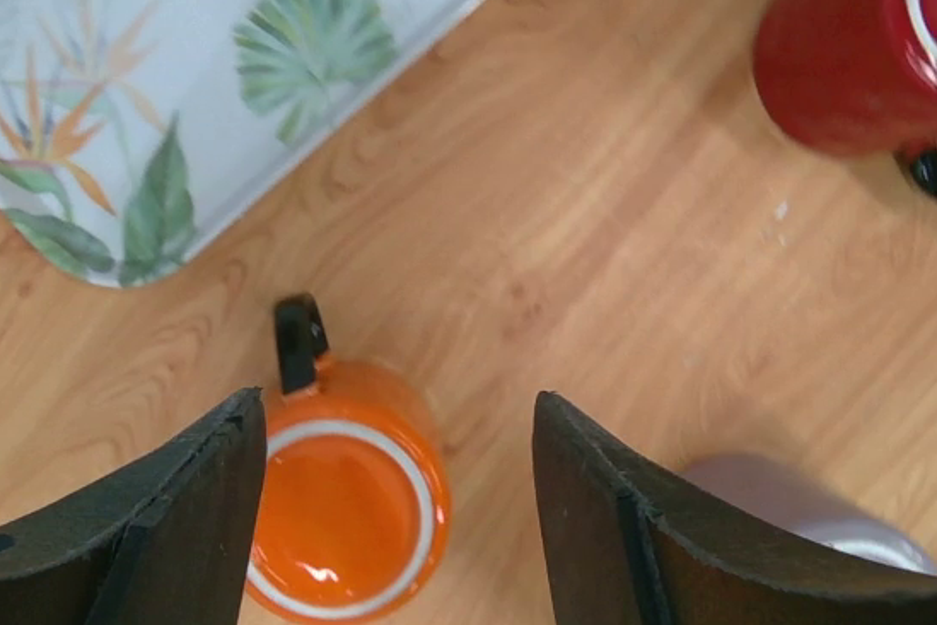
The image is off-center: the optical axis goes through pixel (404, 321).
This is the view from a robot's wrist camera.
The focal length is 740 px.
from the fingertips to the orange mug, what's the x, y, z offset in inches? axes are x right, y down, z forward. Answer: (-0.7, 2.4, 4.1)
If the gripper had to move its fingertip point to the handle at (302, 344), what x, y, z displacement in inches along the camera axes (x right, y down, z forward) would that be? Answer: (-1.4, -0.4, 4.8)
